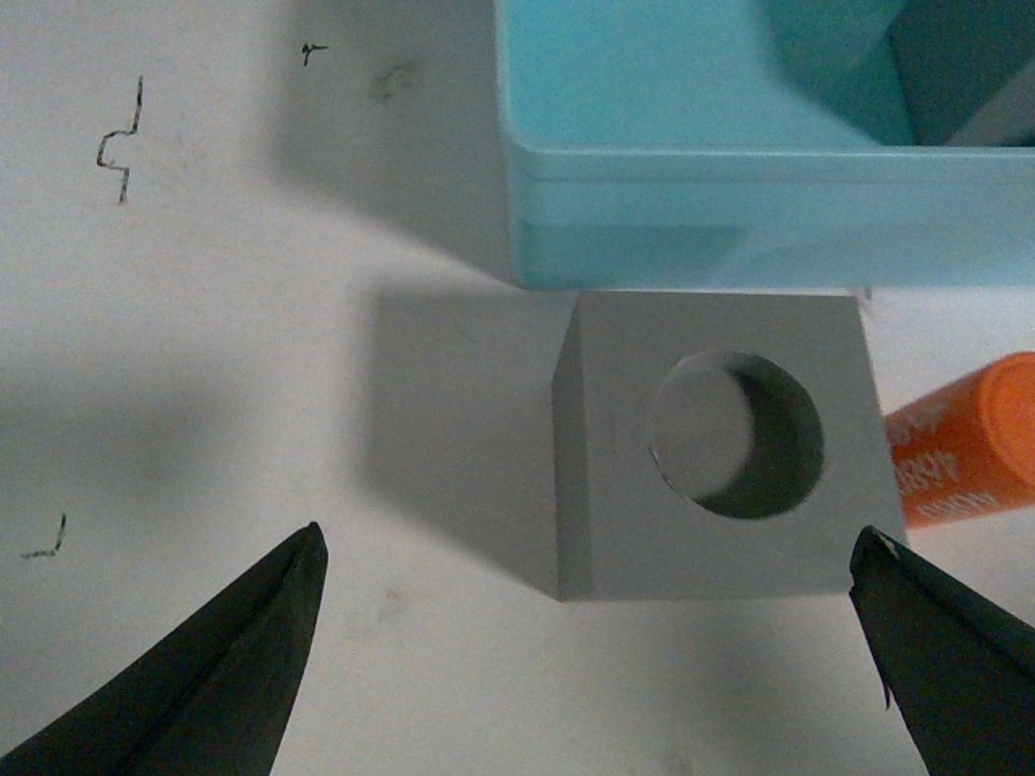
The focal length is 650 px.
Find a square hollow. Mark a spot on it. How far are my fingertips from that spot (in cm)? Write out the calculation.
Where the fingertips would meet: pixel (573, 533), depth ≈ 10.2 cm
Square hollow: pixel (723, 461), depth ≈ 18.8 cm
Ahead = object depth − fingertip depth = 18.8 − 10.2 = 8.6 cm
Right of the fingertips ≈ 5.1 cm
Down from the fingertips ≈ -0.3 cm
Straight-line distance = √(ahead² + right² + down²) = √(8.6² + 5.1² + (-0.3)²) = 10.0 cm
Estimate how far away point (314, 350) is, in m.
0.270
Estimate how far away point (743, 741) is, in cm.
22.7
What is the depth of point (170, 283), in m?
0.277
